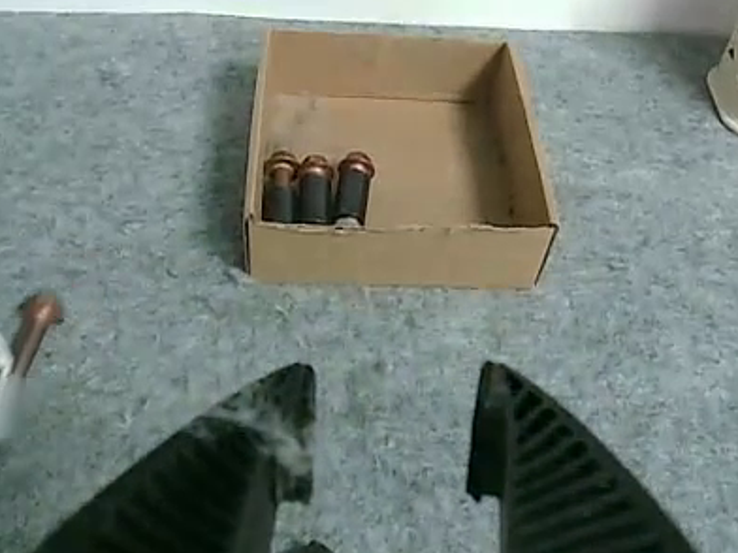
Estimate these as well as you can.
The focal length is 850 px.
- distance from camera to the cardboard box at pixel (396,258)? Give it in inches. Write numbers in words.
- seventeen inches
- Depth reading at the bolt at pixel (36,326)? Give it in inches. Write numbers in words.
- sixteen inches
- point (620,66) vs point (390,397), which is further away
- point (620,66)
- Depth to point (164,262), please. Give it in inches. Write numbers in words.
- seventeen inches
